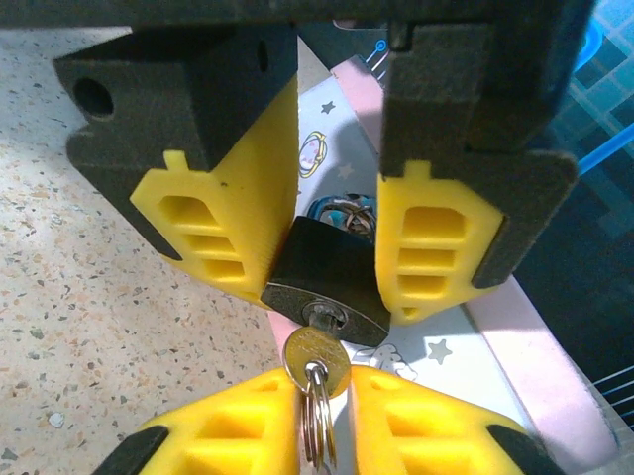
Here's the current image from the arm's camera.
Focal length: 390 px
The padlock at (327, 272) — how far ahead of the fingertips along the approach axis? 0.014 meters
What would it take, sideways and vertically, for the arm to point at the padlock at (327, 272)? 0.001 meters to the right, 0.023 meters up
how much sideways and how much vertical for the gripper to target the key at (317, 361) 0.002 meters to the left, 0.011 meters up
